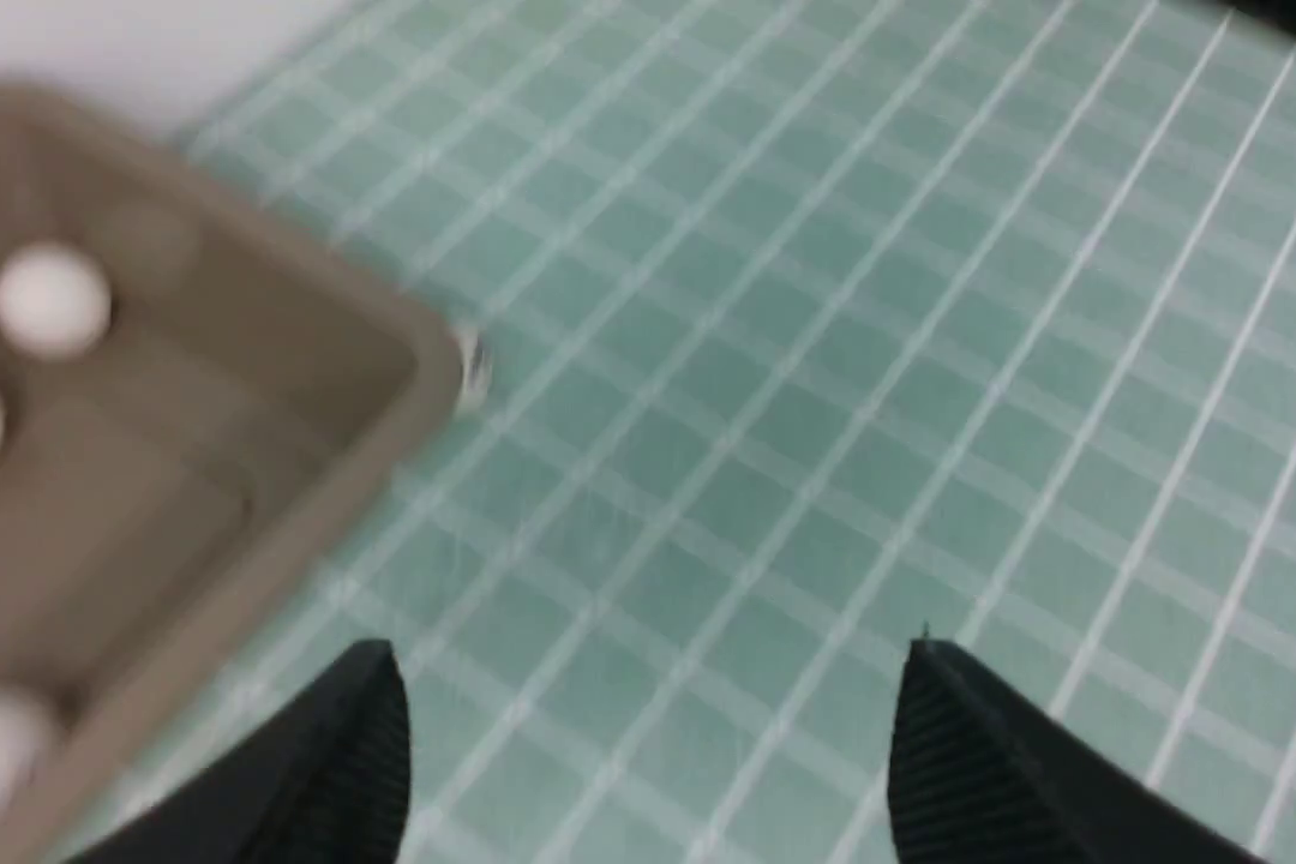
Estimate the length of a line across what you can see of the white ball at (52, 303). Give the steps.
Actual size ≈ 4.4 cm
Edges: (52, 243), (52, 359)
Size in pixels = 359 − 243 = 116 px
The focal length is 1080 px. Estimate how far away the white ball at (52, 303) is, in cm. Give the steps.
Distance from the camera = focal length × actual size ÷ size in pixels = 1080 × 4.4 ÷ 116 = 41.0 cm
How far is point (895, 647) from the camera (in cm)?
41.5
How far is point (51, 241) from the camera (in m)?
0.42
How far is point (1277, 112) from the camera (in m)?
0.62
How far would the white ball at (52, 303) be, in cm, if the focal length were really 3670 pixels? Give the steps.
Distance from the camera = focal length × actual size ÷ size in pixels = 3670 × 4.4 ÷ 116 = 139.2 cm
